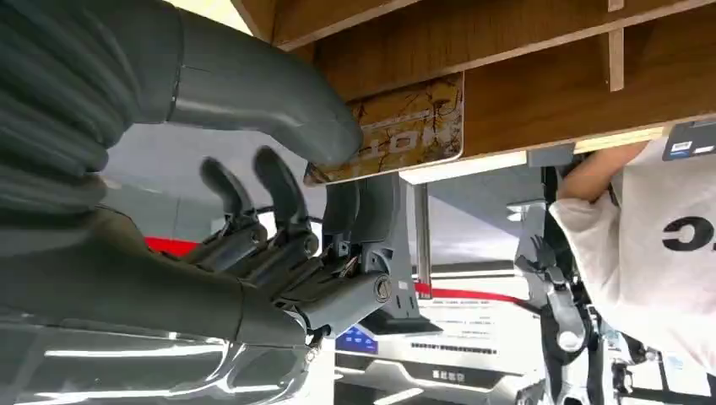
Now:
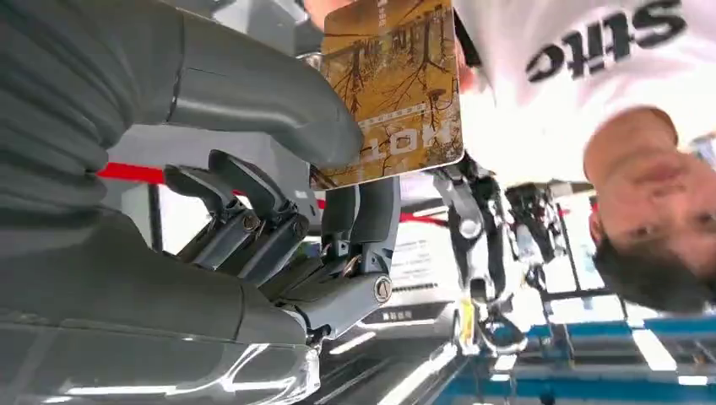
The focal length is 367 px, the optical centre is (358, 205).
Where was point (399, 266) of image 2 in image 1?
[457, 323]
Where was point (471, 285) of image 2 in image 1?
[565, 404]
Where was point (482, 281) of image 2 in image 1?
[579, 402]
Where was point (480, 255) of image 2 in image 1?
[579, 372]
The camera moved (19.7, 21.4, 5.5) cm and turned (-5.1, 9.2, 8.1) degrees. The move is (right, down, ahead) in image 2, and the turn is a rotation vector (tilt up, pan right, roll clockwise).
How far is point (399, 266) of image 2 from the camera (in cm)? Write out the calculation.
In image 1: (457, 323)
Lens distortion: small
With the camera's turn undone = (457, 323) rotated by (5.1, -9.2, -8.1) degrees = (407, 275)
Disparity in y = 275 - 266 = 9 px, too small to triangulate
Depth by eye: about 748.8 cm
